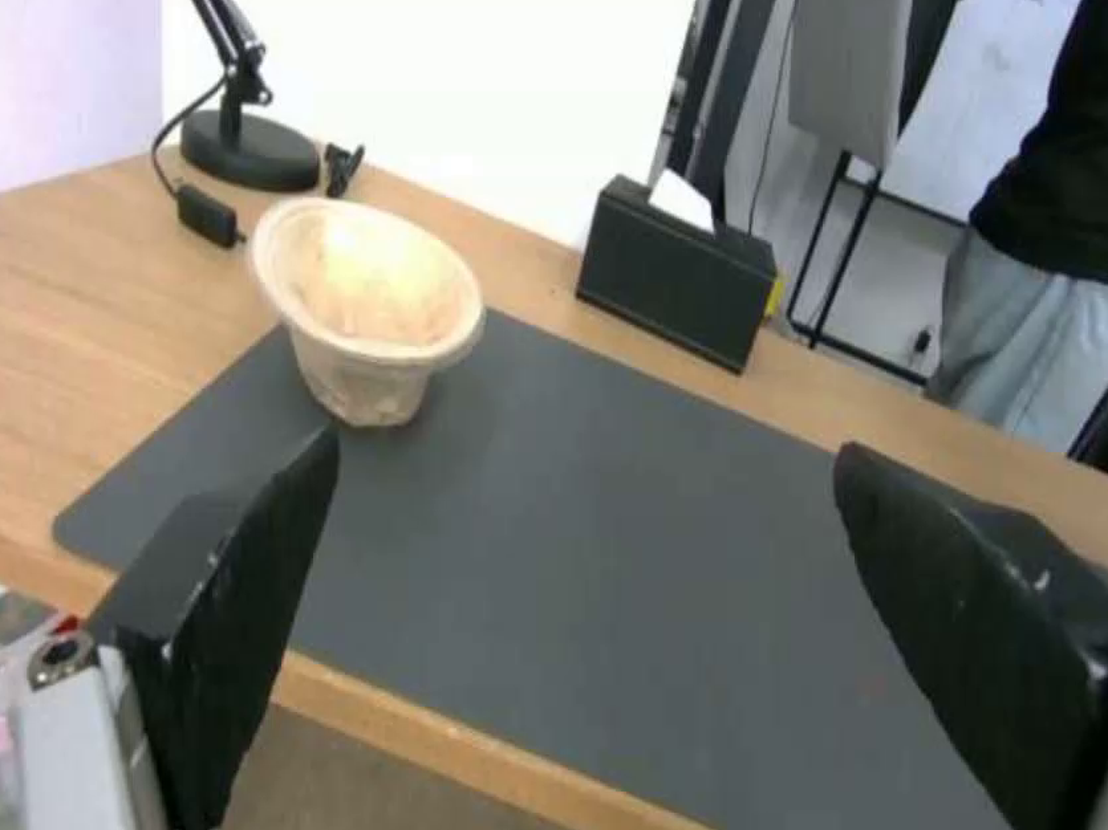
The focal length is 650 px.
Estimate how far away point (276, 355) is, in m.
0.45
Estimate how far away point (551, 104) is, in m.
0.79
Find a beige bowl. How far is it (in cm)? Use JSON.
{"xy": [378, 301], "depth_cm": 48.4}
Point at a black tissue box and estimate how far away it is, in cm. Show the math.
Location: (697, 288)
Edge pixels: (591, 234), (764, 314)
Apparent size = √((764 - 591)² + (314 - 234)²) = 191 px
Actual size ≈ 18.8 cm
Distance from the camera = focal length · actual size / apparent size = 650 · 18.8 / 191 = 64.0 cm
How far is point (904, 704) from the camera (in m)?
0.38
